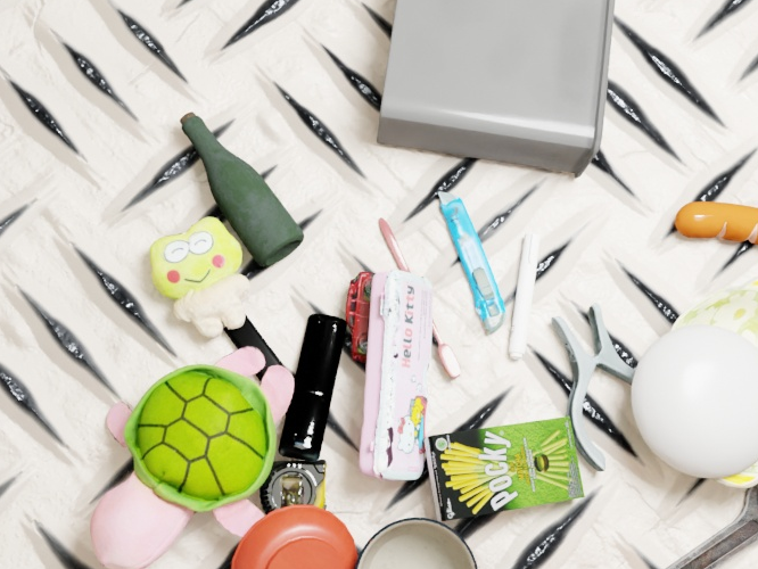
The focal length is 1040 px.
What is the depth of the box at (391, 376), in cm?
100.4
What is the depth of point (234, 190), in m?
1.02
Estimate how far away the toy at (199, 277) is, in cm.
102.7
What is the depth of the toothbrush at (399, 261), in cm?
106.4
